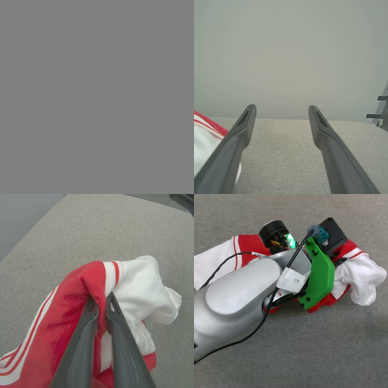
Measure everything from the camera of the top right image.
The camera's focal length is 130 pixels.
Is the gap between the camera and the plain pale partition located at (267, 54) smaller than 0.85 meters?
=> Yes.
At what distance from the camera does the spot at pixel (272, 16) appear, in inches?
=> 18.2 inches.
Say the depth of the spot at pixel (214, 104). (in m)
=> 0.604 meters.
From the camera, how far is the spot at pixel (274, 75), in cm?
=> 55.0 centimeters.
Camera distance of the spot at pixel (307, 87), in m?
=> 0.575 meters.
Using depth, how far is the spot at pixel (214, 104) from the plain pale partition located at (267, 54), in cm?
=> 35.5 centimeters.
